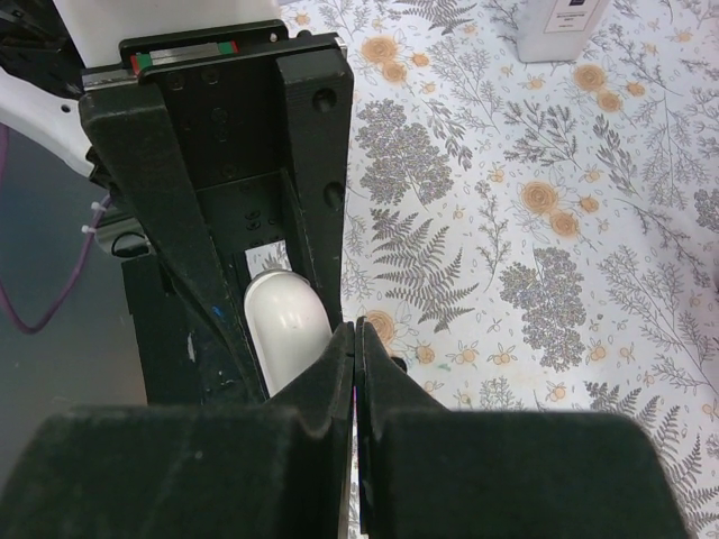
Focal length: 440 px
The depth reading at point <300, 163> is 5.6 inches.
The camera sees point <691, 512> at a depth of 15.6 inches.
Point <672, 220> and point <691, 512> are 11.5 inches apart.
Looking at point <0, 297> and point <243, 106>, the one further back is point <0, 297>.
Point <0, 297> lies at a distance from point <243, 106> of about 20.1 inches.
